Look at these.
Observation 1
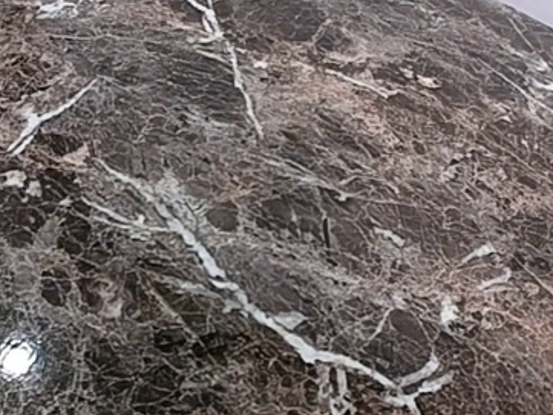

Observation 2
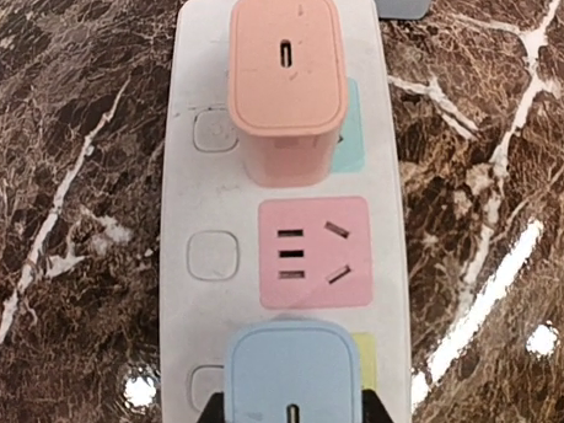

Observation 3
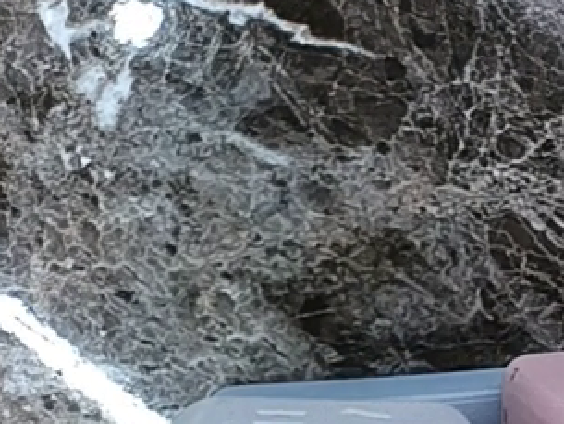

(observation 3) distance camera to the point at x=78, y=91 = 16.4 cm
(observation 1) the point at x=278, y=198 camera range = 25.7 cm
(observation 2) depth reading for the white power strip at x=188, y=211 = 12.3 cm
